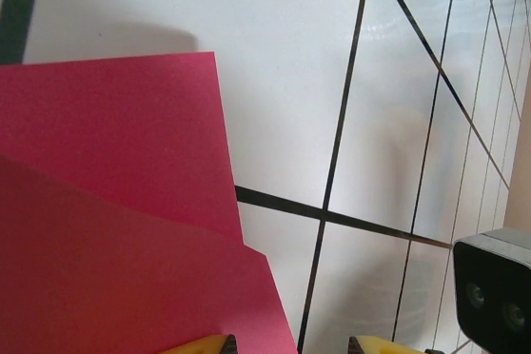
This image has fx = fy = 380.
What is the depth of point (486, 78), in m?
0.322
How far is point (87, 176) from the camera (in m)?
0.066
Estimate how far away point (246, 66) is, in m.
0.096
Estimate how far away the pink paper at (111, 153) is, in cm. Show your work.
True span ≈ 4.1 cm
Endpoints: (20, 160), (226, 146)
Apparent span = √((226 - 20)² + (160 - 146)²) = 206 px
Depth = focal length · true span / apparent span = 380 · 4.1 / 206 = 7.6 cm
